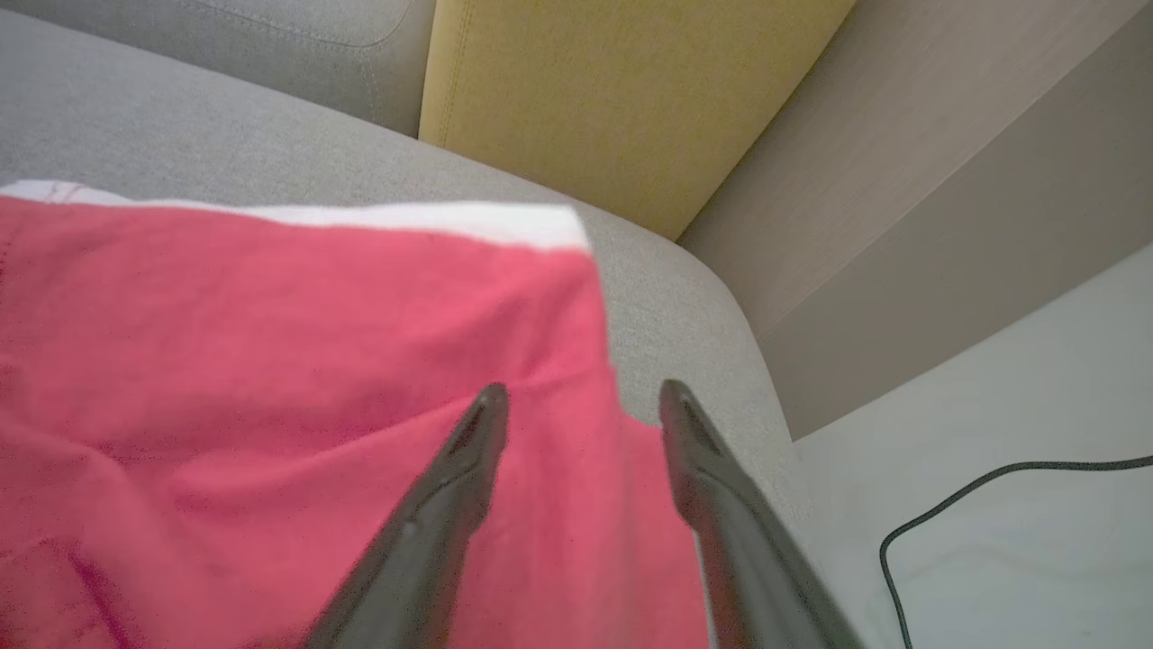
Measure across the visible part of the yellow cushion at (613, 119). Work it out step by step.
Physical size ≈ 32.4 cm
Opposite edges: (421, 119), (769, 119)
Size in the image = 769 − 421 = 348 px
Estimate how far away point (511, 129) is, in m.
0.394
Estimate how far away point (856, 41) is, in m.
0.345
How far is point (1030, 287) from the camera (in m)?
0.365
